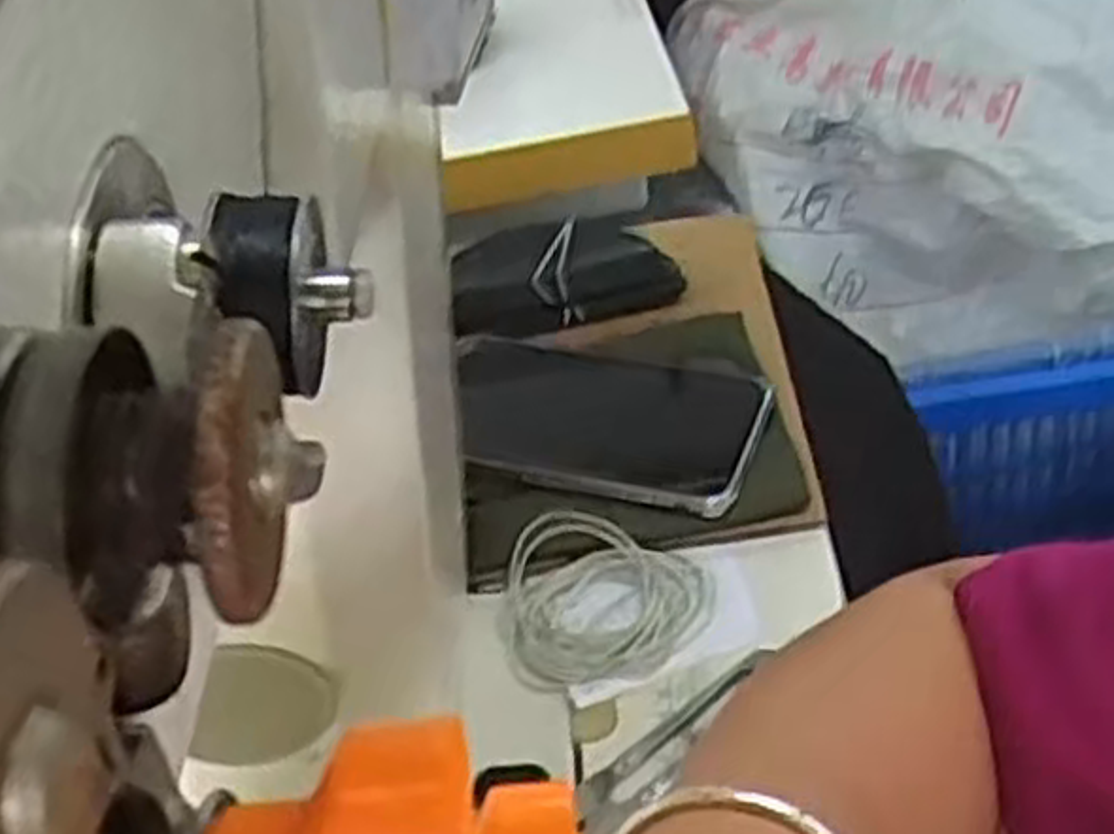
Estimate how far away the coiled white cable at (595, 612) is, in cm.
54.0
